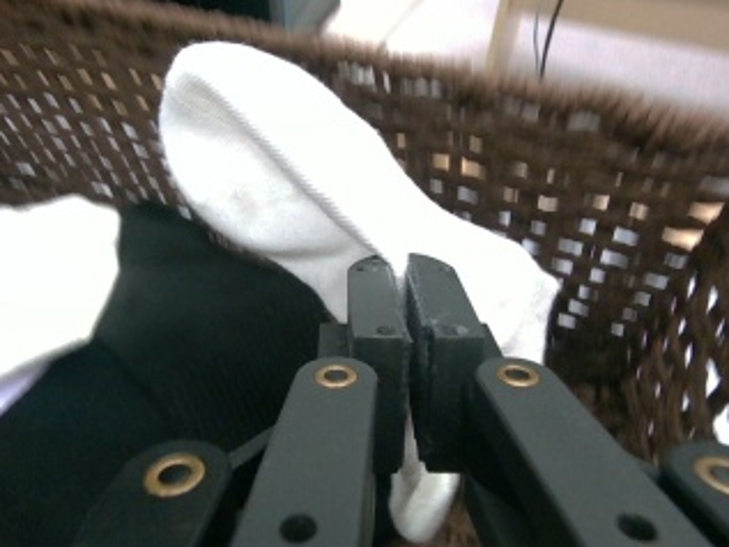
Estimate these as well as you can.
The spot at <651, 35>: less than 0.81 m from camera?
no
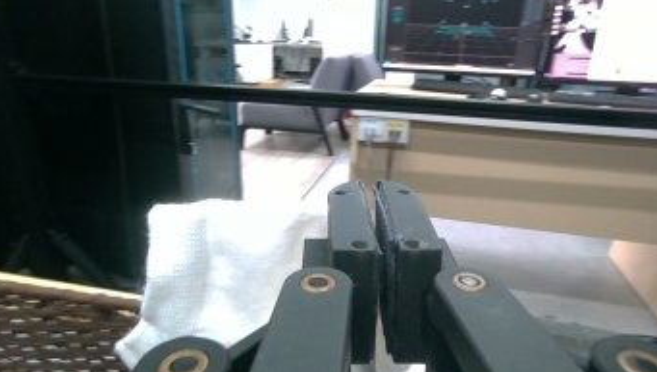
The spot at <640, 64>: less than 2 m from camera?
yes
